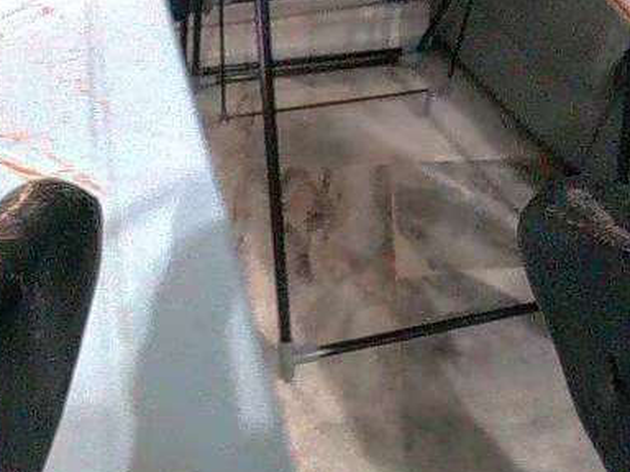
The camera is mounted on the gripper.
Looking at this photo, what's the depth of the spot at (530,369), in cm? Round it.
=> 107
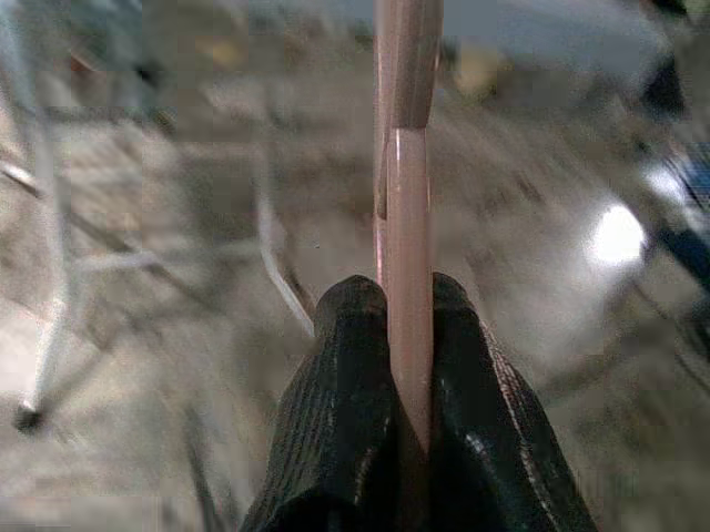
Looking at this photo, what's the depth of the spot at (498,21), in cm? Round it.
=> 29
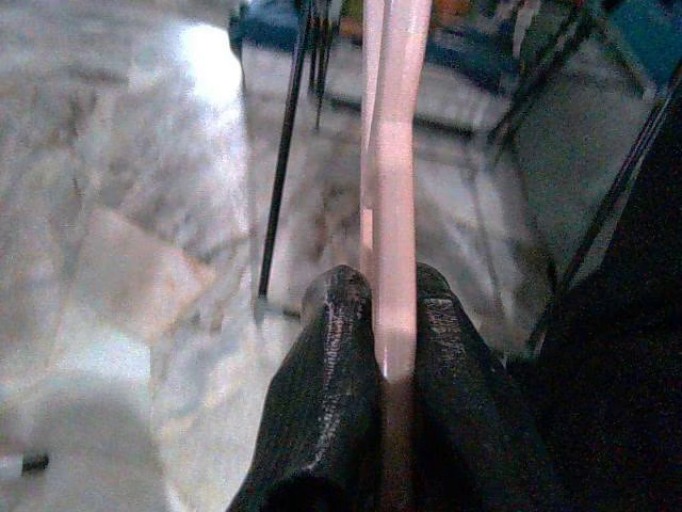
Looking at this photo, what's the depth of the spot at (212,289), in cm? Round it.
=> 89
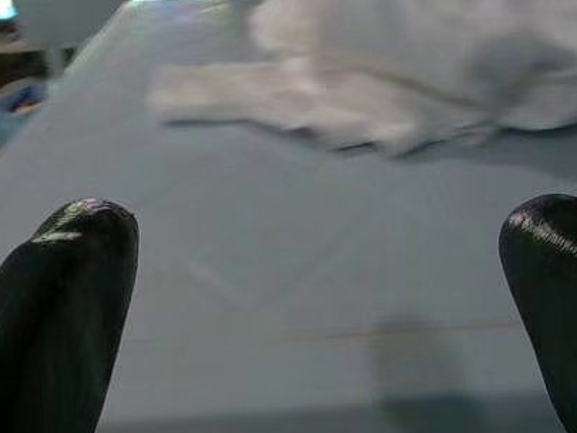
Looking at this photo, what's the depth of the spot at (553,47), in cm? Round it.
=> 31
